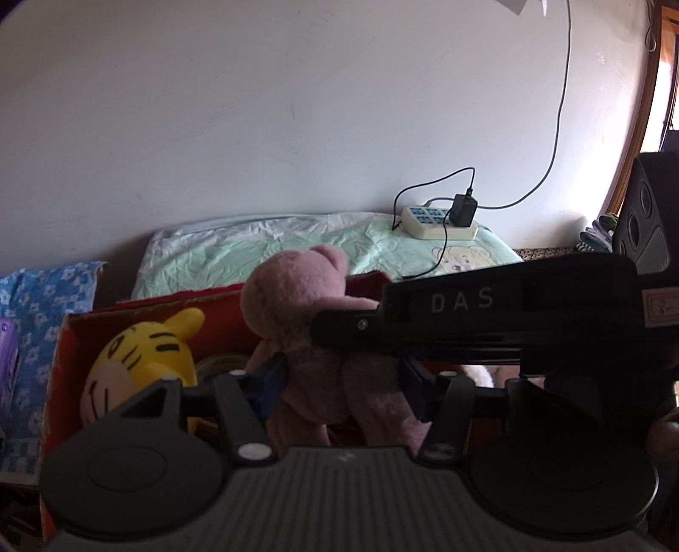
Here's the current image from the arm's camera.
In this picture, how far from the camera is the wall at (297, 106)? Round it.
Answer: It's roughly 50 centimetres from the lens.
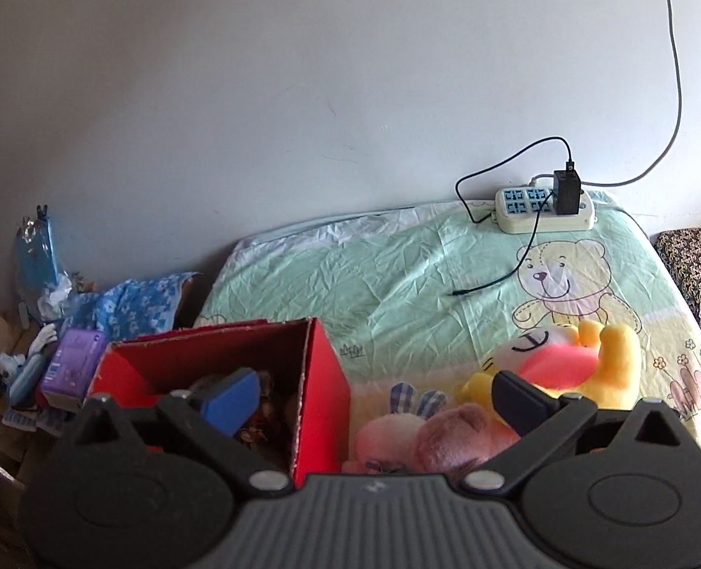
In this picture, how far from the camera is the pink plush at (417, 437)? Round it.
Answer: It's roughly 26 centimetres from the lens.
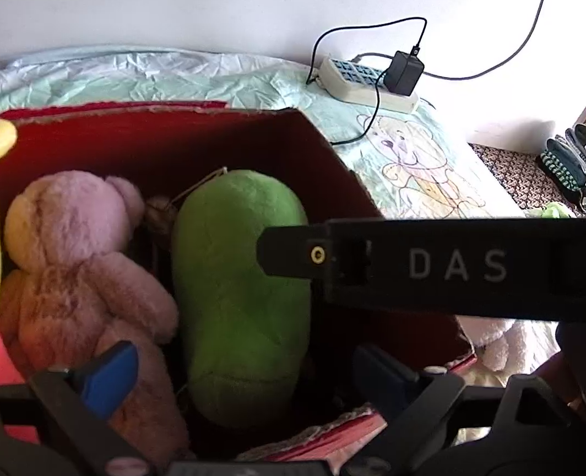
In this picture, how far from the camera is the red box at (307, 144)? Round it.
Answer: It's roughly 25 centimetres from the lens.
